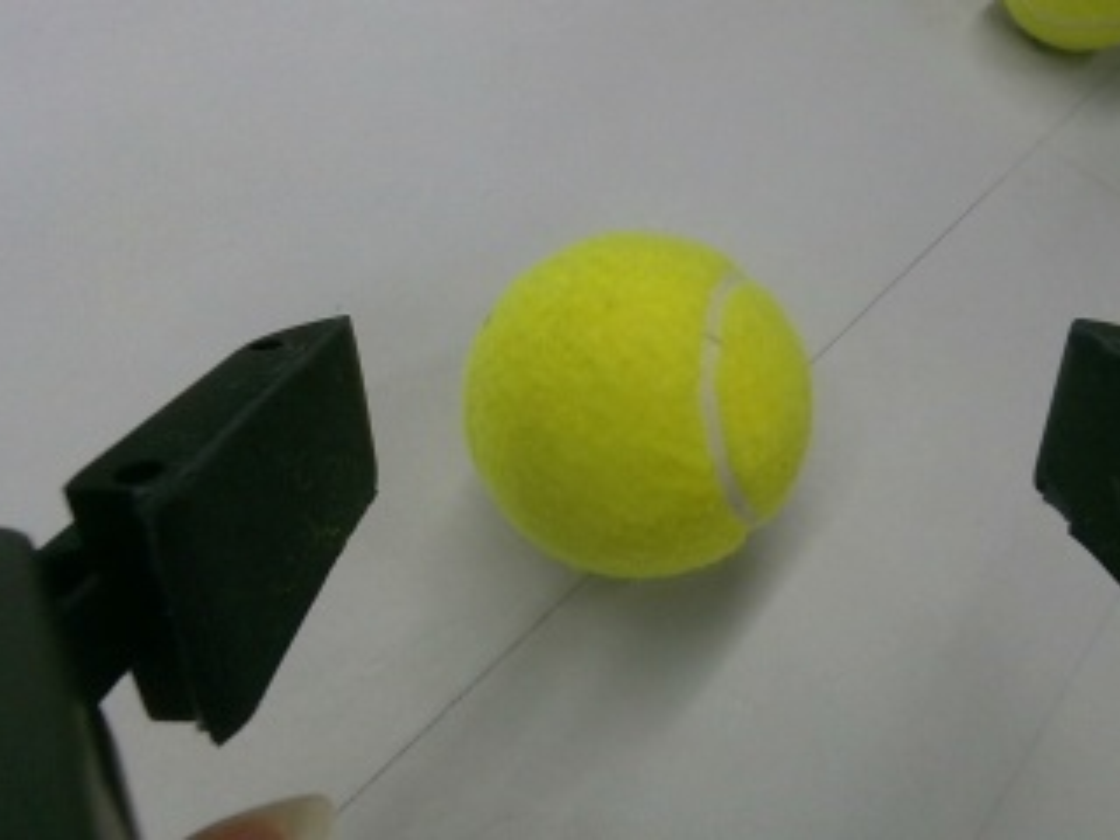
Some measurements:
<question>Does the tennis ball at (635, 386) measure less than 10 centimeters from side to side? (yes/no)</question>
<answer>yes</answer>
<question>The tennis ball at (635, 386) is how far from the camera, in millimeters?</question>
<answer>Close to 118 millimeters.</answer>
